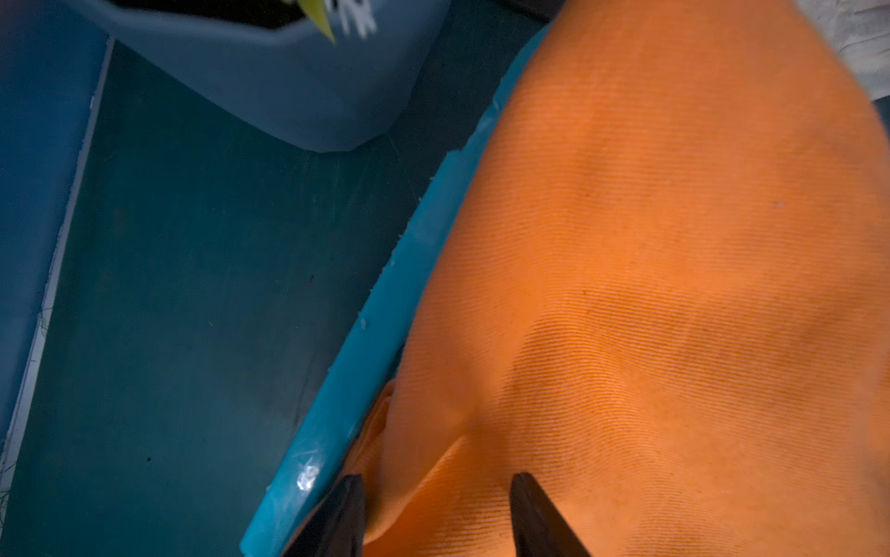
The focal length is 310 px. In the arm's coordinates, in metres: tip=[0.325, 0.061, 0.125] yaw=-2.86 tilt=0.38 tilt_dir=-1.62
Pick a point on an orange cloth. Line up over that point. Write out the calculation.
Orange cloth: pixel (675, 242)
Where the gripper would land: (439, 461)
Error right in the image ≈ 0.071 m
Error up in the image ≈ 0.064 m
Image right, in the arm's axes = (cos(yaw), sin(yaw)) = (cos(-2.86), sin(-2.86)) = (-0.961, -0.278)
Image up, in the arm's axes = (-sin(yaw), cos(yaw)) = (0.278, -0.961)
Move = error right × image right + error up × image up = 0.071 × (-0.961, -0.278) + 0.064 × (0.278, -0.961) = (-0.050, -0.081) m
Goal = tip + move = (0.325, 0.061) + (-0.050, -0.081) = (0.275, -0.020) m
Distance to move = √((-0.050)² + (-0.081)²) = 0.095 m
Already lined up (within 0.02 m)? 0.095 ≥ 0.02, so no
